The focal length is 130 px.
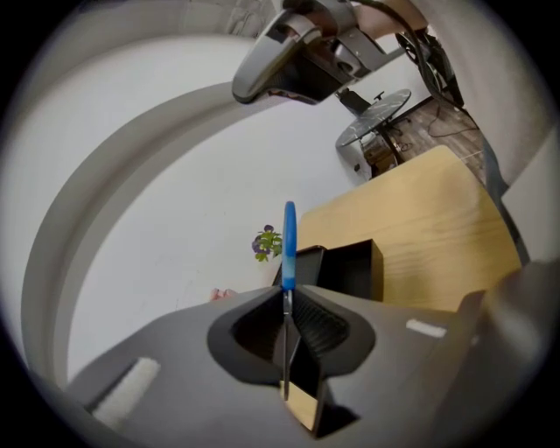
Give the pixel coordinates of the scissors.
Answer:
[288,239]

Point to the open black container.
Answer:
[353, 265]

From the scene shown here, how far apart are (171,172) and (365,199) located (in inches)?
26.73

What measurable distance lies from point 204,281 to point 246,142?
0.655 m

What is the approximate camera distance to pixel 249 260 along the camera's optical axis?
18.48 inches

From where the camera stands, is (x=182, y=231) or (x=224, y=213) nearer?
(x=182, y=231)

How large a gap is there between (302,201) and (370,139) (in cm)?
172.5

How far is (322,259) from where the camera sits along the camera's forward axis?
0.789 feet

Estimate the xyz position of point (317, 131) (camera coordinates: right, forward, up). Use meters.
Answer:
(0.314, 1.013, 0.808)

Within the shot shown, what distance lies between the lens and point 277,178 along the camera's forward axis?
0.637 metres

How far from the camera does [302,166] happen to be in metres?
0.758

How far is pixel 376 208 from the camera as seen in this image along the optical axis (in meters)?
0.297

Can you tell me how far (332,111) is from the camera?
58.57 inches

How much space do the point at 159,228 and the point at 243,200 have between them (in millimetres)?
323

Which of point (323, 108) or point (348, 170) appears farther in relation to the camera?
point (323, 108)

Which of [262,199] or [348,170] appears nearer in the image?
[262,199]

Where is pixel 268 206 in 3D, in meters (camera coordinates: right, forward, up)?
(-0.059, 0.567, 0.069)

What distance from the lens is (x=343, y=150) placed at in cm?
117.5

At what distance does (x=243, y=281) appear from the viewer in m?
0.437
